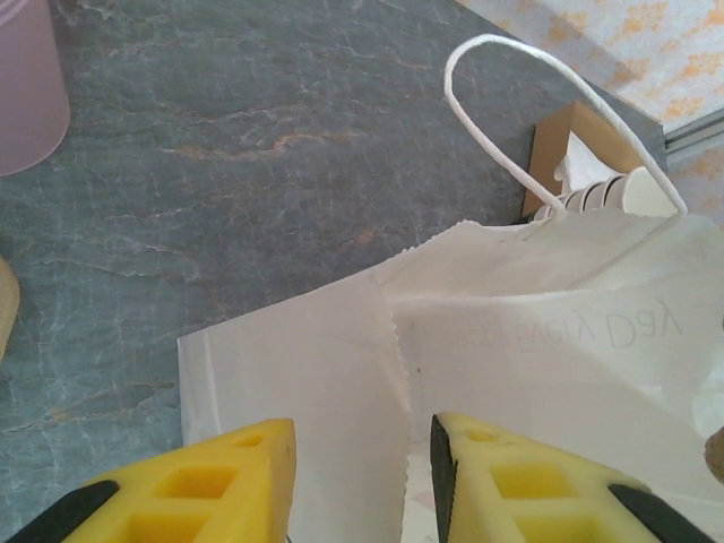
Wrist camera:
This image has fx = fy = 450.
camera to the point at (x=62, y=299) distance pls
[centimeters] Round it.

29 cm

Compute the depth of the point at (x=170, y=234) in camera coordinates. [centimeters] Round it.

33 cm

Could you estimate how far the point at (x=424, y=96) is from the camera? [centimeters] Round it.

49 cm

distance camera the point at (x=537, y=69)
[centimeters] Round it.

61 cm

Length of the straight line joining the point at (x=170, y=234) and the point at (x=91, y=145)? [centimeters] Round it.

8 cm

